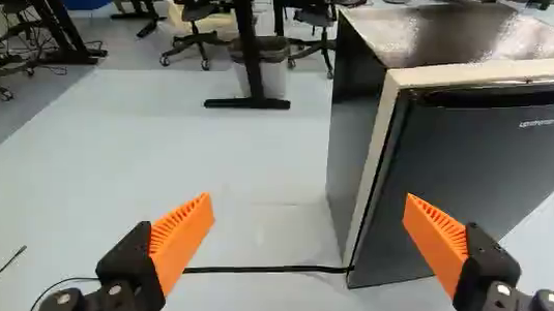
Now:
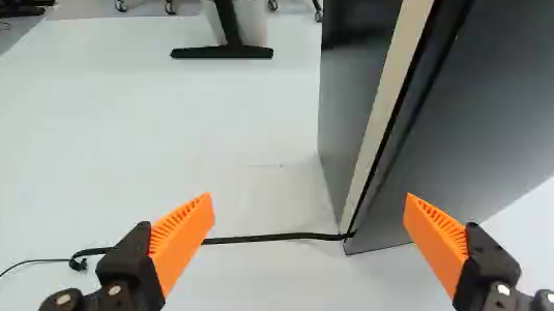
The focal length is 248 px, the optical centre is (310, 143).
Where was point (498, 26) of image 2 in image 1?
[425, 130]
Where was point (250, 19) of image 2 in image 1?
[273, 78]
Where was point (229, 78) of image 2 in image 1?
[251, 125]
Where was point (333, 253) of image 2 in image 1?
[337, 286]
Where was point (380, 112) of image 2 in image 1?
[369, 169]
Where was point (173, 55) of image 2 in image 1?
[205, 105]
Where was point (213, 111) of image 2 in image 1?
[237, 153]
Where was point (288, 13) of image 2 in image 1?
[304, 71]
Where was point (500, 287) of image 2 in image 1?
on the gripper
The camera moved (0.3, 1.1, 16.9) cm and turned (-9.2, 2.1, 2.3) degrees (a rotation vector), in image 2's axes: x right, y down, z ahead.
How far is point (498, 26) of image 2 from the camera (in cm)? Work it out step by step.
In image 1: (425, 130)
Lens distortion: small
Without the rotation = (425, 130) rotated by (9.2, -2.1, -2.3) degrees = (415, 85)
Disparity in x = 415 − 498 = -83 px
Pixels from centre = 415 − 310 = 105 px
Depth = (focal length × move right − pixels from centre × move ahead) / disparity = (248 × 0.3 − 105 × 16.9) / (-83) = (74.4 − 1774.5) / (-83) = -1700.1 / (-83) = 20.5 cm
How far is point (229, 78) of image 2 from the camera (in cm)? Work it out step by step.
In image 1: (251, 125)
Lens distortion: small
Without the rotation = (251, 125) rotated by (9.2, -2.1, -2.3) degrees = (238, 86)
Disparity in x = 238 − 229 = 9 px, too small to triangulate
Depth ≈ 132.0 cm
